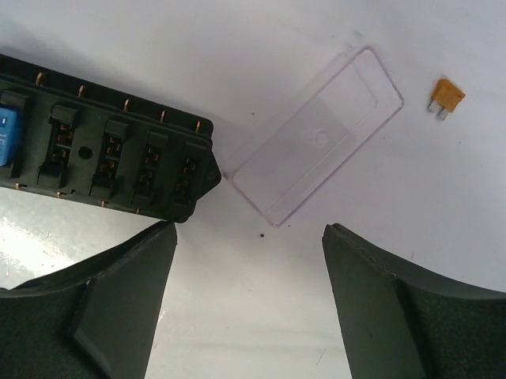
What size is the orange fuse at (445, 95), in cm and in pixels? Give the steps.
Real span ≈ 2.0 cm
Opposite edges: (433, 111), (454, 84)
Apparent span = sqrt((454 - 433)^2 + (111 - 84)^2) = 34 px
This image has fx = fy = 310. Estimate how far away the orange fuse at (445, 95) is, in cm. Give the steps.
Distance = focal length * real span / apparent span = 310 * 2.0 / 34 = 18.2 cm
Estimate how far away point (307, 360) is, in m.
0.207
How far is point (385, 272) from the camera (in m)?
0.087
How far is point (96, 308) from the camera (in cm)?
7.4
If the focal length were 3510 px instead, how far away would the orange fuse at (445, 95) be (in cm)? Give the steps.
Distance = focal length * real span / apparent span = 3510 * 2.0 / 34 = 206.5 cm
